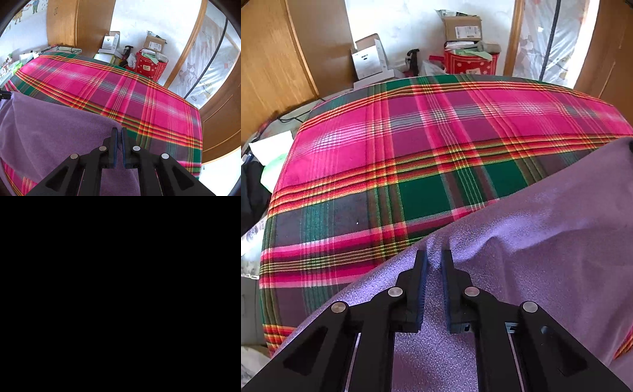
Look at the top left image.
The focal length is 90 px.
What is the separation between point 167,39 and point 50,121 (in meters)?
1.130

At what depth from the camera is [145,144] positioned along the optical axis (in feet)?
0.479

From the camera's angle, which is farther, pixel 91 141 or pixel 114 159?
pixel 91 141

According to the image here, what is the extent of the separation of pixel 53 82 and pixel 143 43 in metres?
1.059

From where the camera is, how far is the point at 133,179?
10.0cm

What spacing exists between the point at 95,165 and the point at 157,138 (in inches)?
5.30

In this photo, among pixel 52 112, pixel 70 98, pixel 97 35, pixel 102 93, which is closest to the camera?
pixel 52 112

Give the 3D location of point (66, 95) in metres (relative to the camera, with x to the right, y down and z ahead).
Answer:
(-0.116, -0.022, 0.174)

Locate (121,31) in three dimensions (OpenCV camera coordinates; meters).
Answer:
(0.025, -0.937, 0.892)

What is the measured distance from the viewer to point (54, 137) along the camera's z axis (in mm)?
119

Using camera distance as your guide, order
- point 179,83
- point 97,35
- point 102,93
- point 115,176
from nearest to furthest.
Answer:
point 115,176 < point 102,93 < point 97,35 < point 179,83

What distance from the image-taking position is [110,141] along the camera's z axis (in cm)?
9.1

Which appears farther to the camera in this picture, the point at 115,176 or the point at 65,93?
the point at 65,93

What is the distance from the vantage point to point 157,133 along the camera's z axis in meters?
0.162

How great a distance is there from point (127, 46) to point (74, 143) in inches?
45.29

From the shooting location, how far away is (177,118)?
194mm

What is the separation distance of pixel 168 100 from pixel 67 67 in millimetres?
313

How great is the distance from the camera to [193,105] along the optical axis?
0.794 feet

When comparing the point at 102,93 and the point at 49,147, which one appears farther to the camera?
the point at 102,93

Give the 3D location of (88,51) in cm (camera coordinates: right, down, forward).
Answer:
(-37.1, -64.1, 90.0)

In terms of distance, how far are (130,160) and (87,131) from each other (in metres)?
0.088

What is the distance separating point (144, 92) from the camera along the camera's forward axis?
223mm

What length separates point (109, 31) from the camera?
3.107ft
